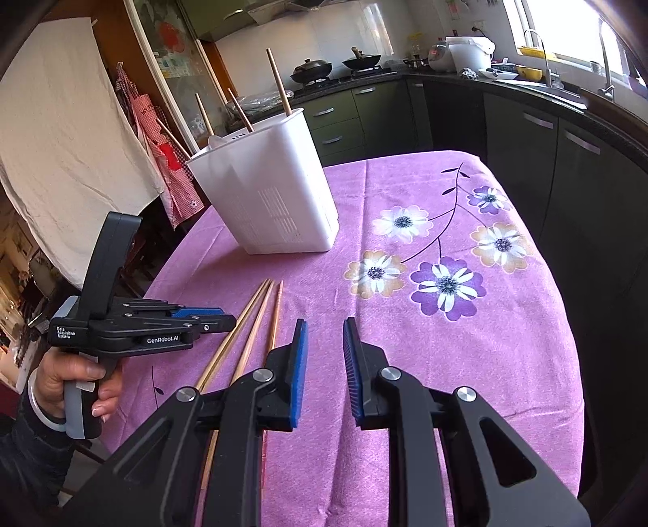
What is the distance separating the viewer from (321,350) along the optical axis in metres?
0.21

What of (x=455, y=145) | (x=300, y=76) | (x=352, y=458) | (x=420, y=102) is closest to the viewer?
(x=352, y=458)

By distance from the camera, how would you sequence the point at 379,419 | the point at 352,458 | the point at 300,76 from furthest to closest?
the point at 300,76 > the point at 352,458 > the point at 379,419

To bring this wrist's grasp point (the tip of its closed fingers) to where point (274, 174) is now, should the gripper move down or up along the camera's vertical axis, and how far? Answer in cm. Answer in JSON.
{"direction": "up", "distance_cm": 12.6}

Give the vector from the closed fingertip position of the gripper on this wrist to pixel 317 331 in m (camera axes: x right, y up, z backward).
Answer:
(-0.005, -0.022, -0.094)

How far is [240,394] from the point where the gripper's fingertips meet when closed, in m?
0.07

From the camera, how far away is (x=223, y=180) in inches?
9.77

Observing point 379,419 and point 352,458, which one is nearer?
point 379,419

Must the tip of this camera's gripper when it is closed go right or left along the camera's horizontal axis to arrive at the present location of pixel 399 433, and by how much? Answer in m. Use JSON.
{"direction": "right", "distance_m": 0.020}

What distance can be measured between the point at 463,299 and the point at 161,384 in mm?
336

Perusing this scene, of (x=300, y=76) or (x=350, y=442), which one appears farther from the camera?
(x=300, y=76)

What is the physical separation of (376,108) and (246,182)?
5.411 feet

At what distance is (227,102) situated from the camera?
60.30 inches

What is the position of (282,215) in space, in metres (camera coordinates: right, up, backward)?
(-0.044, 0.057, -0.266)

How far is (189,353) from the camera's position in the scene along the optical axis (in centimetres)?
25.1

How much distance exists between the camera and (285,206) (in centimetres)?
25.6

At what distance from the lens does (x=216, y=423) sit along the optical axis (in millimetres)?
62

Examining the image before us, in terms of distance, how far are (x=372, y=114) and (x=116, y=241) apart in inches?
70.60

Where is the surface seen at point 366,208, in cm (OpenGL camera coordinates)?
(6.1, 8.0, -33.3)

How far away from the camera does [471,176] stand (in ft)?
1.03

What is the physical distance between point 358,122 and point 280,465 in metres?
1.84

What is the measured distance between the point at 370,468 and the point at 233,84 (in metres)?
2.46

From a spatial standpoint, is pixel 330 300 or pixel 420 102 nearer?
pixel 330 300

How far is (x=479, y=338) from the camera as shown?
16.5cm

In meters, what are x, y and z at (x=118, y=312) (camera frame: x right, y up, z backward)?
(-0.168, -0.037, -0.153)

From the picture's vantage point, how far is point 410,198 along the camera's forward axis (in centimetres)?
32.0

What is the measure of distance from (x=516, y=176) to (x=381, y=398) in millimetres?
1008
